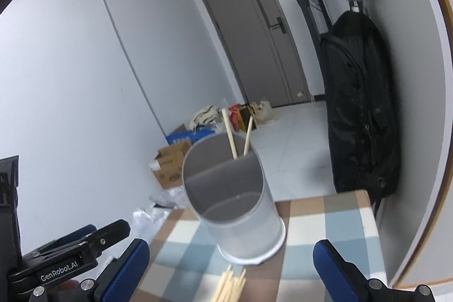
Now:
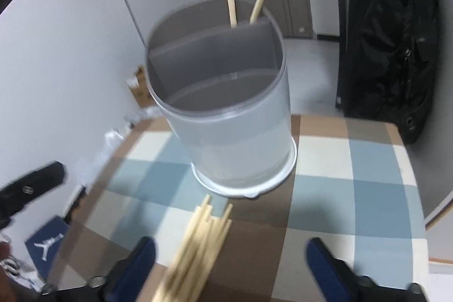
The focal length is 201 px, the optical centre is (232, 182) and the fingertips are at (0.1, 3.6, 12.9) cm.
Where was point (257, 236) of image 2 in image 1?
[262, 287]
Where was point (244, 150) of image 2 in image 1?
[248, 239]
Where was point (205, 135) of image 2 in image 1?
[225, 232]
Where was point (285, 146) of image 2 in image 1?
[276, 229]
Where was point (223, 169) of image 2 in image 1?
[238, 249]
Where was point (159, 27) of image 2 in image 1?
[188, 157]
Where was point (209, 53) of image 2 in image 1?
[222, 179]
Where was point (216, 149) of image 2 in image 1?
[232, 239]
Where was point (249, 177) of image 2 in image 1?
[255, 252]
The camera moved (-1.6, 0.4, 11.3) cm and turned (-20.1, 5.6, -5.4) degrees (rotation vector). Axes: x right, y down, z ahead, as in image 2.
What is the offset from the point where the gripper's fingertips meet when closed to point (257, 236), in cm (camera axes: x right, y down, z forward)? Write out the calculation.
In image 1: (262, 287)
Lens distortion: too large to triangulate
Estimated depth: about 16.6 cm
Right of the camera = (x - centre x) * depth / focal length = (257 - 232) * 16.6 / 201 = 2.1 cm
Down from the camera = (y - centre y) * depth / focal length = (236 - 182) * 16.6 / 201 = 4.5 cm
Offset = (right, down, depth) - fingertips = (2.1, 4.5, 16.6) - (0.1, 3.6, 12.9) = (2.0, 0.9, 3.7) cm
Between the fingers? no
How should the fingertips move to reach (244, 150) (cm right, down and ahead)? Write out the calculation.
In image 1: (248, 239)
Lens distortion: small
Corrected for the turn = (248, 239) rotated by (20.1, -5.6, 5.4) degrees = (226, 167)
Disparity in x = 226 - 244 = -18 px
Pixels from centre = 226 - 232 = -6 px
Depth = (focal length * move right - pixels from centre * move ahead) / disparity = (201 * (-1.6) - (-6) * 11.3) / (-18) = (-321.6 - (-67.8)) / (-18) = -253.8 / (-18) = 14.1 cm
Right of the camera = (x - centre x) * depth / focal length = (244 - 232) * 14.1 / 201 = 0.8 cm
Down from the camera = (y - centre y) * depth / focal length = (150 - 182) * 14.1 / 201 = -2.2 cm
Offset = (right, down, depth) - fingertips = (0.8, -2.2, 14.1) - (0.1, 3.6, 12.9) = (0.7, -5.8, 1.2) cm
Between the fingers? no
